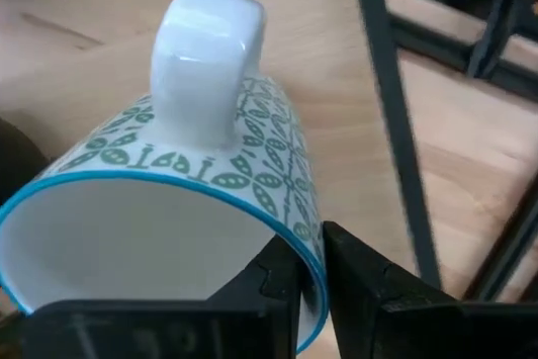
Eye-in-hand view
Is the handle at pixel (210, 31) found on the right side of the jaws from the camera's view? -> No
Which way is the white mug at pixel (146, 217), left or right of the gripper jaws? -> Left
